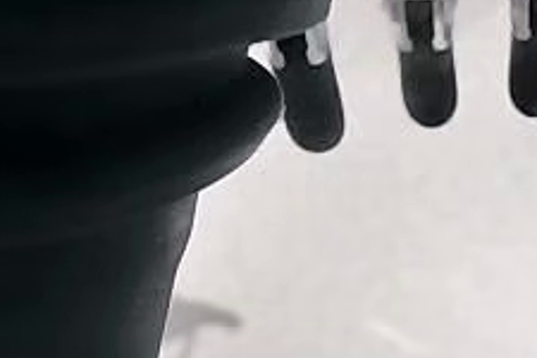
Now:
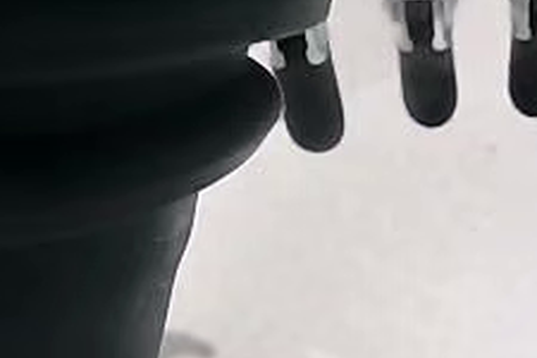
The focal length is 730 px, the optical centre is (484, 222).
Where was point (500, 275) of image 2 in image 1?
out of view
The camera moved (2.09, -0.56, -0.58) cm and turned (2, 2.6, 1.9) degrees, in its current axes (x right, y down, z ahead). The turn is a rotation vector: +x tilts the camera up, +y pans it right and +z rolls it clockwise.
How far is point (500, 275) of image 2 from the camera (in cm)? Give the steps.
Same point in image 1: out of view, so can't triangulate
Depth by eye ≈ 58.2 cm
